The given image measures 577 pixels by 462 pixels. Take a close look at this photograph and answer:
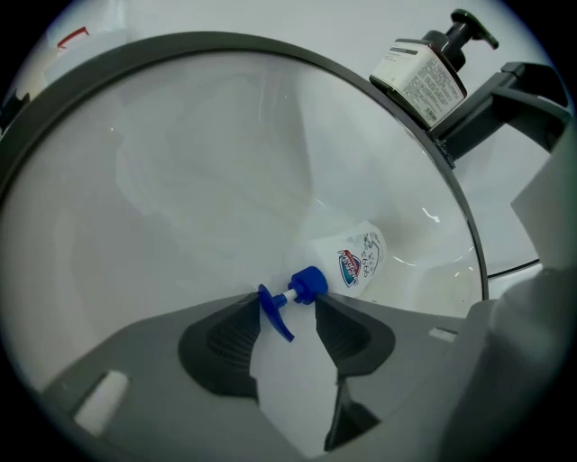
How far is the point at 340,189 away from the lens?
0.166m

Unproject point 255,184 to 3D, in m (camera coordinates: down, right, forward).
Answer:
(-0.047, -0.034, 0.133)

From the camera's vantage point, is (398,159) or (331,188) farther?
(331,188)

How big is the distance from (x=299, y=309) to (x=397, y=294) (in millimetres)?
169

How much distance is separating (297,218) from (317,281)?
0.266 ft

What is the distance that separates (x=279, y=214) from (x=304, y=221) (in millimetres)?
32

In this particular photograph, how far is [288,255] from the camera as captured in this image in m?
0.143

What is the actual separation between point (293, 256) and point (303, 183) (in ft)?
0.299

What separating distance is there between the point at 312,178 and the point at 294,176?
0.024 metres

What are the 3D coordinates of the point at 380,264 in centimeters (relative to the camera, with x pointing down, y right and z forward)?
(4.2, 11.1, 14.5)

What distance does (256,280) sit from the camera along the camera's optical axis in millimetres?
123

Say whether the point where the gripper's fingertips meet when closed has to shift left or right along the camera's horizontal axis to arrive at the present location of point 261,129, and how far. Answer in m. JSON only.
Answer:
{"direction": "left", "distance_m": 0.033}

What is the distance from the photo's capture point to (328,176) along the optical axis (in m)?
0.159

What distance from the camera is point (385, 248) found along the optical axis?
0.156 metres

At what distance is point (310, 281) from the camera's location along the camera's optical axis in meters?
0.106

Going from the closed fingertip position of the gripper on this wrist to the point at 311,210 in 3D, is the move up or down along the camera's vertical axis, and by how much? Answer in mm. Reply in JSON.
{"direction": "up", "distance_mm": 79}

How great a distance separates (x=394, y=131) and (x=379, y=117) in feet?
0.069

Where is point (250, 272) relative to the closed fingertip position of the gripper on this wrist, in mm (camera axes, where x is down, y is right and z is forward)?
(-14, -44, 14)

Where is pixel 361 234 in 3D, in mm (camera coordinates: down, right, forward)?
(4, 83, 143)

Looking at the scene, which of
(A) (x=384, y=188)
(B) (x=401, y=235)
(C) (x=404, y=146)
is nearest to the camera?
(C) (x=404, y=146)

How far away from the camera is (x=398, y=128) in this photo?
95 mm

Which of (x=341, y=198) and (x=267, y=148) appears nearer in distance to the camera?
(x=267, y=148)

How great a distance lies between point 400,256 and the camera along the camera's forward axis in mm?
191

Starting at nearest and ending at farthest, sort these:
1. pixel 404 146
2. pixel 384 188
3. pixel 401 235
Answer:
pixel 404 146
pixel 384 188
pixel 401 235

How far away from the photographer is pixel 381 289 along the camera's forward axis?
0.173 m

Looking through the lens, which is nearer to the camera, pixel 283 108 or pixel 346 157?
pixel 283 108

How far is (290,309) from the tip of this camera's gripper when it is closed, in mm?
36
